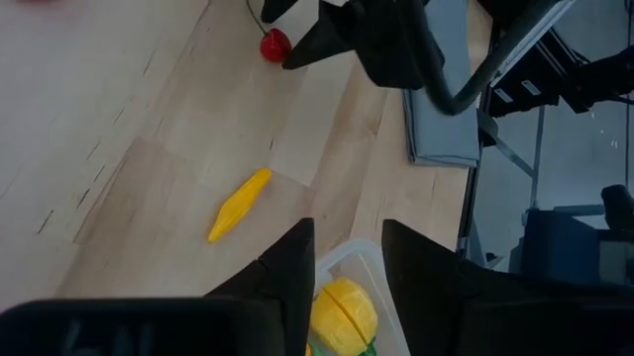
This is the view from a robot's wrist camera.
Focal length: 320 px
Q: In this picture, the red cherry is left of the gripper or right?
A: Left, I think.
Q: What is the projected distance from the fingertips to the red cherry along the approach direction?
A: Around 17.7 cm forward.
